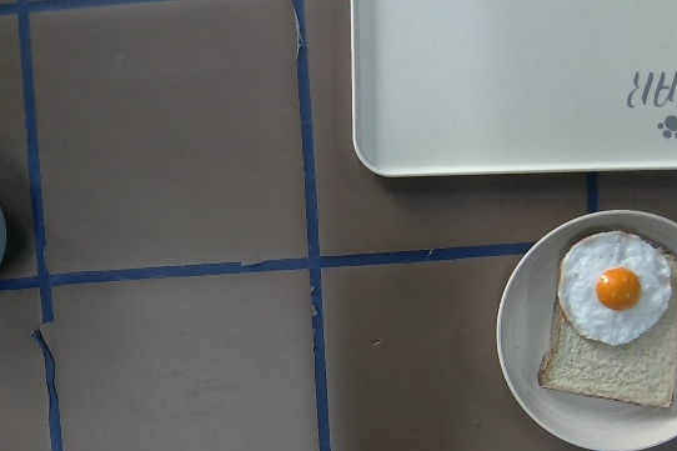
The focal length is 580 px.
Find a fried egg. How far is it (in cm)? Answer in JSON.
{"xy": [616, 291], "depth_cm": 46.2}
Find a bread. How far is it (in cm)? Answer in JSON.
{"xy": [635, 372], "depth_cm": 48.0}
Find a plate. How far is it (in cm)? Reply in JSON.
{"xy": [598, 424], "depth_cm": 49.2}
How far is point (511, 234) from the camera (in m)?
0.499
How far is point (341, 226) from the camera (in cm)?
50.5
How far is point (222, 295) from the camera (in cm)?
51.2
